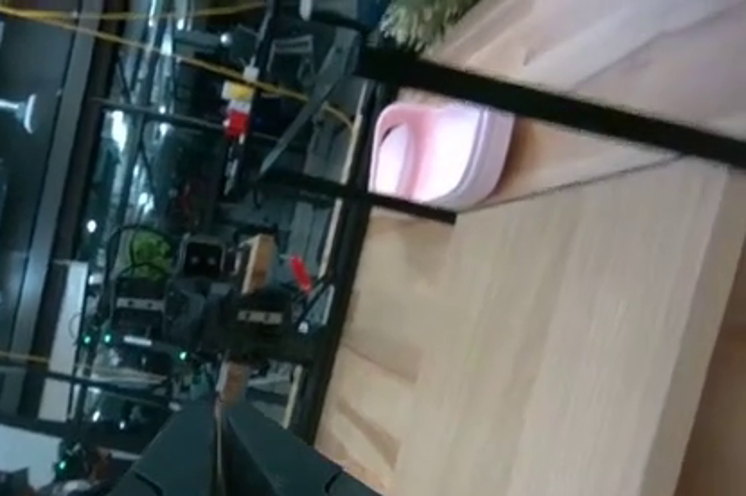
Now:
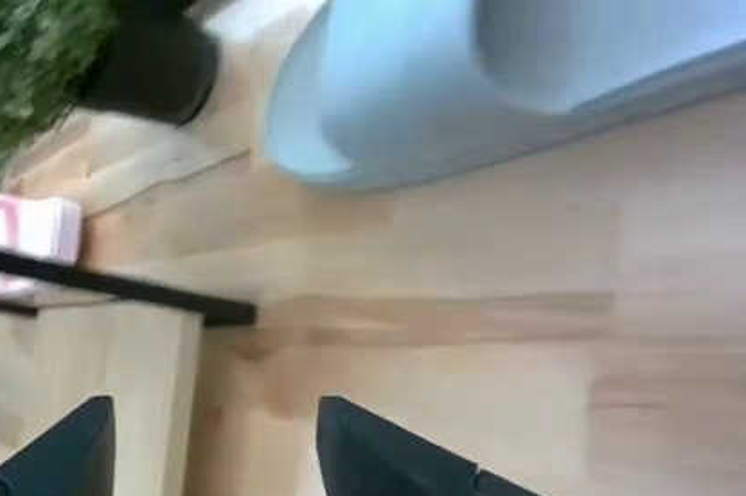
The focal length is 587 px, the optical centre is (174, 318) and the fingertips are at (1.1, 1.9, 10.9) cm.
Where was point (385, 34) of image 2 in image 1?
out of view
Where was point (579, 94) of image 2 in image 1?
out of view
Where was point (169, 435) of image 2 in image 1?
[684, 337]
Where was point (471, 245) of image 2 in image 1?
out of view
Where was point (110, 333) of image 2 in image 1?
[572, 223]
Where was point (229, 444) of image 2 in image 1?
out of view
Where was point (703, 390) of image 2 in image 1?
out of view
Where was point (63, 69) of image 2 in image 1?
out of view
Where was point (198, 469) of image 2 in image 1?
[711, 406]
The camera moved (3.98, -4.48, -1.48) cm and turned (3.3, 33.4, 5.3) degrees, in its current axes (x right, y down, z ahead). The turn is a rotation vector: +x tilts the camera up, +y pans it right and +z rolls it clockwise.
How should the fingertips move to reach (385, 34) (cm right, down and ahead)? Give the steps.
Match in image 1: out of view, so can't triangulate
Estimated depth ≈ 18.2 cm
Right of the camera = (x − centre x) × depth ÷ focal length = (385 − 174) × 18.2 ÷ 587 = 6.5 cm
Down from the camera = (y − centre y) × depth ÷ focal length = (34 − 318) × 18.2 ÷ 587 = -8.8 cm
Offset = (right, down, depth) − fingertips = (6.5, -8.8, 18.2) − (1.1, 1.9, 10.9) = (5.4, -10.7, 7.3) cm
Would closing now pinch that exact spot? no
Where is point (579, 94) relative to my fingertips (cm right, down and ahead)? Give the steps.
Match in image 1: out of view, so can't triangulate
Estimated depth ≈ 16.8 cm
Right of the camera ≈ 11.8 cm
Down from the camera ≈ -6.5 cm
Offset = (right, down, depth) − fingertips = (11.8, -6.5, 16.8) − (1.1, 1.9, 10.9) = (10.7, -8.4, 5.9) cm
Would closing now pinch that exact spot? no
